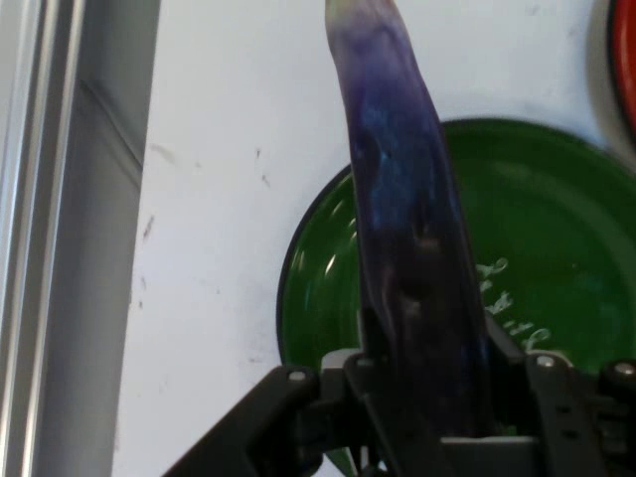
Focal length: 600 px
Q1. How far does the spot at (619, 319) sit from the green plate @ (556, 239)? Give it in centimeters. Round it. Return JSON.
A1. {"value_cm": 5}

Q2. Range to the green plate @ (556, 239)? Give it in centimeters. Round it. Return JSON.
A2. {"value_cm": 33}

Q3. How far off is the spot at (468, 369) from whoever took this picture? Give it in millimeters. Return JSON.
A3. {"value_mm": 154}

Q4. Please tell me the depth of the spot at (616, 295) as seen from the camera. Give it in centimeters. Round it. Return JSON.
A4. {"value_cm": 32}

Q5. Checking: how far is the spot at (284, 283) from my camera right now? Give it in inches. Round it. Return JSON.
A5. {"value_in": 15}

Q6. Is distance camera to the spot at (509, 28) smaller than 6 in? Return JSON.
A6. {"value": false}

